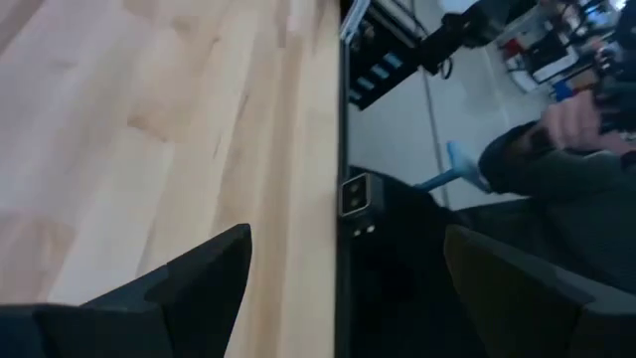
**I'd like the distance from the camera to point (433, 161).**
Roughly 223.4cm.

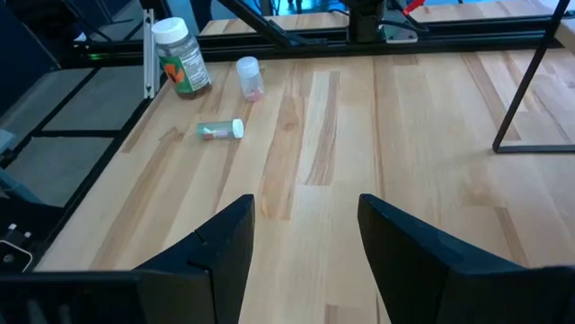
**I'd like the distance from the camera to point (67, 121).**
Roughly 191.7cm.

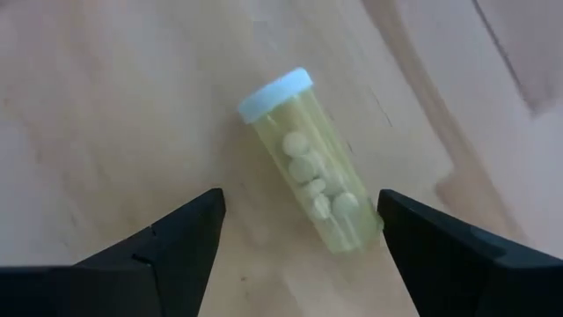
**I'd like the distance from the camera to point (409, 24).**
Roughly 11.4cm.

